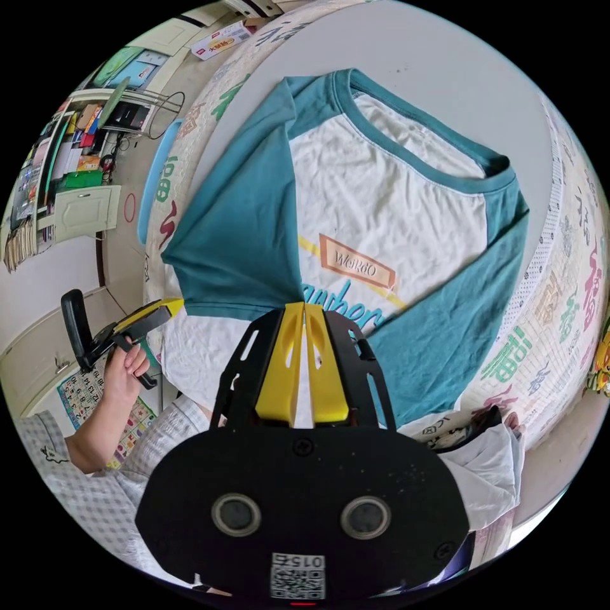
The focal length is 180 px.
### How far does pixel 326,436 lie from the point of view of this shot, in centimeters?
about 4.7 cm

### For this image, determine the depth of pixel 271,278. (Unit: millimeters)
about 204 mm

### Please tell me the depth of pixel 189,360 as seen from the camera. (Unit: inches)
about 12.9 in

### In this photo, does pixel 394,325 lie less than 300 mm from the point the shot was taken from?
yes

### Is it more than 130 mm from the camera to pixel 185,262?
yes

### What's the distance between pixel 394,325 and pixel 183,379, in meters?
about 0.472 m

